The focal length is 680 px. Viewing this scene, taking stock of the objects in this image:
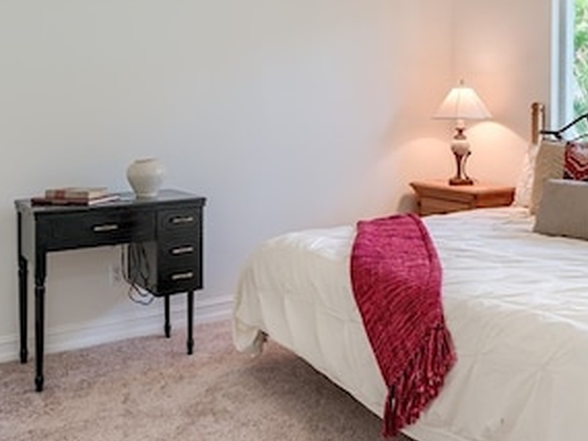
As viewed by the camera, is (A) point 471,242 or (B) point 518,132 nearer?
(A) point 471,242

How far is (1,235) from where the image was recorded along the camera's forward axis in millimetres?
3430

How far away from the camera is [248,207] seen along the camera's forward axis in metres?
4.05

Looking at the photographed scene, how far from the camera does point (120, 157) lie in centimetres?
364

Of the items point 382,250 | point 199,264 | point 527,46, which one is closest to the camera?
point 382,250

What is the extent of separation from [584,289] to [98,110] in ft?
8.38

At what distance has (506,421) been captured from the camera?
1.79m

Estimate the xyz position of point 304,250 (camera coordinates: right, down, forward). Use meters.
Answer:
(0.05, 0.11, 2.77)

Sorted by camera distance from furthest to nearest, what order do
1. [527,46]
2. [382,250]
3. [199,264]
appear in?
1. [527,46]
2. [199,264]
3. [382,250]

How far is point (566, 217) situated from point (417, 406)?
3.99 feet

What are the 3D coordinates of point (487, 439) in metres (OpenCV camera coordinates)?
(0.52, 0.58, 1.86)

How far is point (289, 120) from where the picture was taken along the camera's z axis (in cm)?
410

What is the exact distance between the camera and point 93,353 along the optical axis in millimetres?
3567

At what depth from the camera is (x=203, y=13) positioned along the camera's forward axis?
3750mm

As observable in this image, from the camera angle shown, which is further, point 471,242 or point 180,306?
point 180,306

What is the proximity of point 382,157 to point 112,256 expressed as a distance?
70.0 inches

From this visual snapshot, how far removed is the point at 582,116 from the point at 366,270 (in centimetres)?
228

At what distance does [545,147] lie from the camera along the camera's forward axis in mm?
3349

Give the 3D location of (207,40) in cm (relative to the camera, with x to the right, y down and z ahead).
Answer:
(-47, -101, 378)

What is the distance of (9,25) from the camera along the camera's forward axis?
10.9ft

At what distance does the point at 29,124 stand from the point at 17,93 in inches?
6.1

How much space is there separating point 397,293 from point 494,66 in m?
2.69
